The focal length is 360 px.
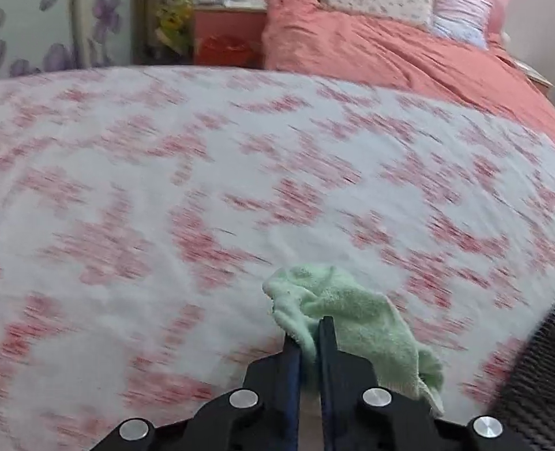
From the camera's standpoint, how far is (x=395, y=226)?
21.6cm

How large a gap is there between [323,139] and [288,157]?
1.60 inches

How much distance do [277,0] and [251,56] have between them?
36.8cm

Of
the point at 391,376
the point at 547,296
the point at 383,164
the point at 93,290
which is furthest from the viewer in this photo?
the point at 383,164

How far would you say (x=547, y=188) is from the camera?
28.5 centimetres

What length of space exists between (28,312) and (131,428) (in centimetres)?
12.7

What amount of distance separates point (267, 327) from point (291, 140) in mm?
157

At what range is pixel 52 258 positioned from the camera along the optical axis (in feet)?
0.558

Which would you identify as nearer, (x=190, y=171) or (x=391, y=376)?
(x=391, y=376)

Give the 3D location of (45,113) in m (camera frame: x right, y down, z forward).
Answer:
(-0.220, -0.107, 0.273)

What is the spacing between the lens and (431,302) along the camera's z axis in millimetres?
178

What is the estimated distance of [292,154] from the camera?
0.255 meters

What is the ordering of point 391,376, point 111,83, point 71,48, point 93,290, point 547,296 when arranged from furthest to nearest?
1. point 71,48
2. point 111,83
3. point 547,296
4. point 93,290
5. point 391,376

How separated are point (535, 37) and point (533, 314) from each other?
9.829 ft

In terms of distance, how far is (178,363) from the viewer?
0.143 meters

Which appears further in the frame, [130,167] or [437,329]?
[130,167]

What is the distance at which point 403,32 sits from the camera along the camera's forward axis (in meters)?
1.645

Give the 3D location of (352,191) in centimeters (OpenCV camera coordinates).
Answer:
(5.0, -2.3, 23.5)

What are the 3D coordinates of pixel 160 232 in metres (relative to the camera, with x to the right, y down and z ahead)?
(-0.066, 0.004, 0.192)

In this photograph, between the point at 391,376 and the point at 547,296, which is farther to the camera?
the point at 547,296

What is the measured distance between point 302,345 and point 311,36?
1469mm

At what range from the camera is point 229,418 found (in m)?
0.067

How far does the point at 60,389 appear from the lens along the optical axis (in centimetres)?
12.4
